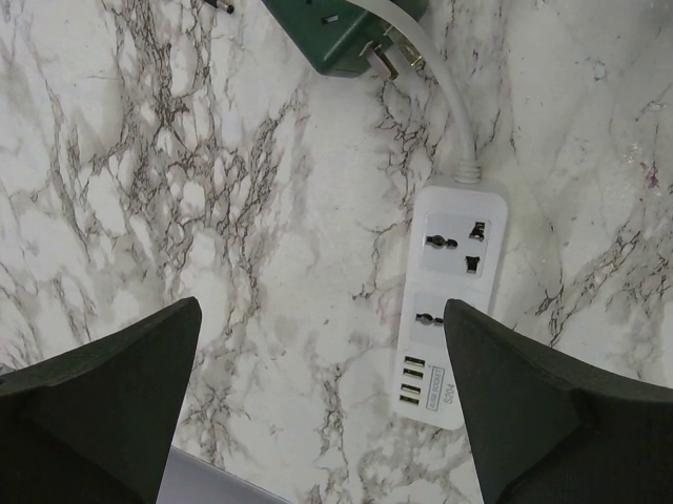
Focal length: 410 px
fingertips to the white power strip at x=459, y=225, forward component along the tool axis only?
73 mm.
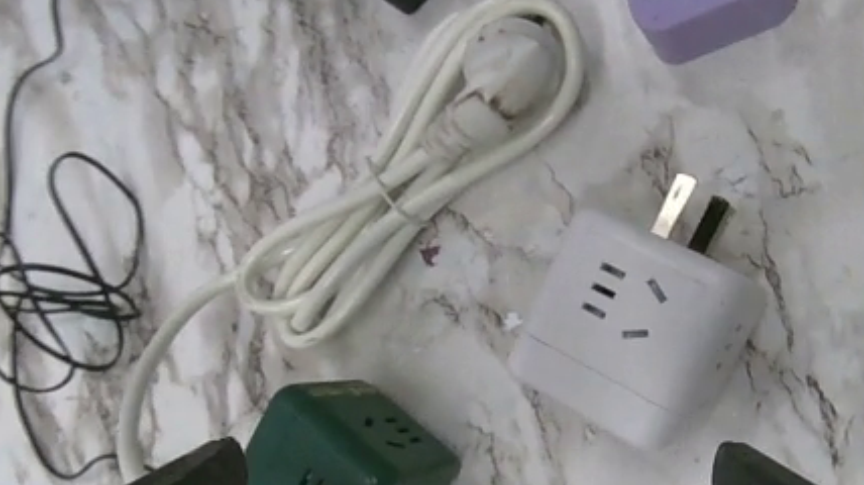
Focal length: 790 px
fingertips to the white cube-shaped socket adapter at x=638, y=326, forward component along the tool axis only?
71 mm.
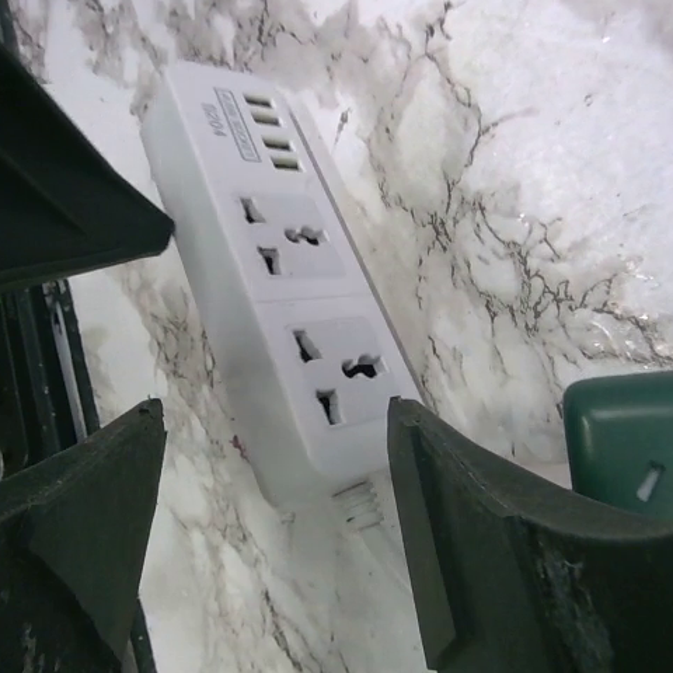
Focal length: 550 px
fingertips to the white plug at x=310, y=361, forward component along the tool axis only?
18 mm.
